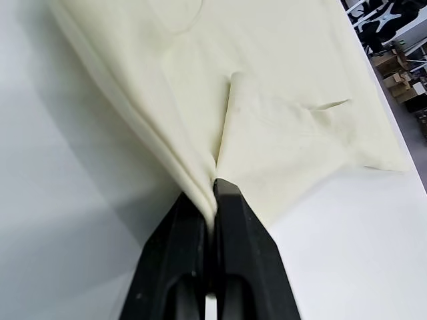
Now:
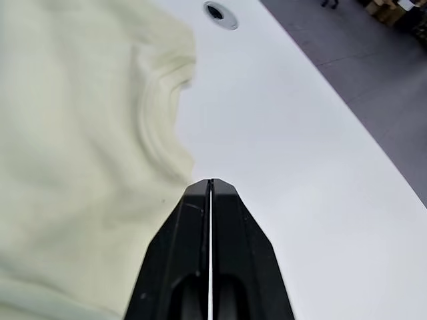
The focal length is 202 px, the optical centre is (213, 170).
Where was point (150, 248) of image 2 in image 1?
on the gripper
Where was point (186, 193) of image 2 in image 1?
on the gripper
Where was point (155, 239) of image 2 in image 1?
on the gripper
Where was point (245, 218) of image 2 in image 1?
on the gripper
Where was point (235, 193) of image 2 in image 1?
on the gripper
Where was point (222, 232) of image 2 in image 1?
on the gripper
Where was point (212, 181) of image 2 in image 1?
on the gripper
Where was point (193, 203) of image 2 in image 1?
on the gripper
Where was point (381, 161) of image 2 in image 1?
out of view
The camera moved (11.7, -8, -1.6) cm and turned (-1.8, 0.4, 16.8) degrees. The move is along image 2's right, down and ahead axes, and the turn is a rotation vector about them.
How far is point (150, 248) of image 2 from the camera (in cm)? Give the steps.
Same point in image 1: it moves with the camera, so can't triangulate
Depth ~ 6.2 cm
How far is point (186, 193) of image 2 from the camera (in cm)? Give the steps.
Same point in image 1: it moves with the camera, so can't triangulate
Depth ~ 8.2 cm
